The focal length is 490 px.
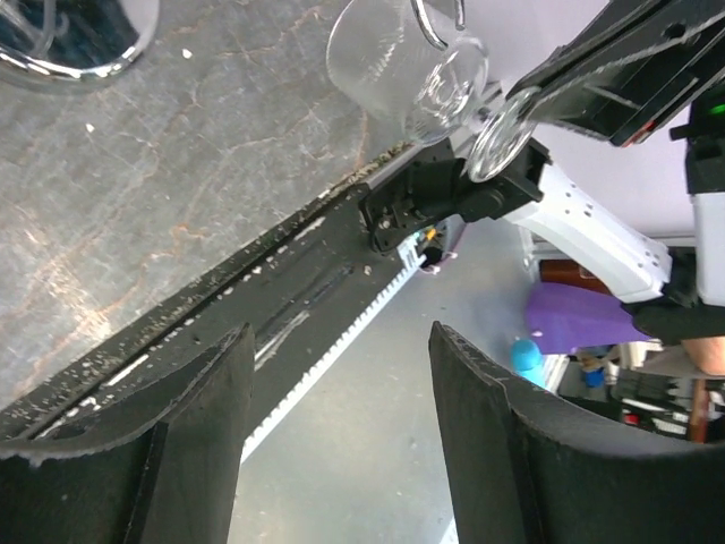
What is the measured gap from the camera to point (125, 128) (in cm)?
32.7

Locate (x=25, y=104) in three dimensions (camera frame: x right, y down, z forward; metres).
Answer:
(-0.198, -0.098, 0.281)

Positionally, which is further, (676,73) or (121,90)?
(121,90)

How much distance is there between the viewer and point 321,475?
47.1 centimetres

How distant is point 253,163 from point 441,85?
19.7cm

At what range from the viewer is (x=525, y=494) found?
0.072 metres

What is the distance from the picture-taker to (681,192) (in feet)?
2.350

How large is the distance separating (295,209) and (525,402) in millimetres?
379

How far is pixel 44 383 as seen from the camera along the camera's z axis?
291mm

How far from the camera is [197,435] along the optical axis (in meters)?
0.089

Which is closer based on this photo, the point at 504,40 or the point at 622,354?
the point at 504,40

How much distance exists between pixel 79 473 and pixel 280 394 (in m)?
0.392

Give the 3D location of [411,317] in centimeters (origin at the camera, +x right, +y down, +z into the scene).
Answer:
(5.8, 5.5, 58.7)

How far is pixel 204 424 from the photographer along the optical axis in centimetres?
9.3

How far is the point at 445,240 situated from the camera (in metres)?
0.641

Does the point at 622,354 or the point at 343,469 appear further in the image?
the point at 622,354

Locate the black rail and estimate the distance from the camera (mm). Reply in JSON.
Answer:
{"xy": [235, 295], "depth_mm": 396}

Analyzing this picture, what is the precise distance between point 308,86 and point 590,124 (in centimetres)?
26.9
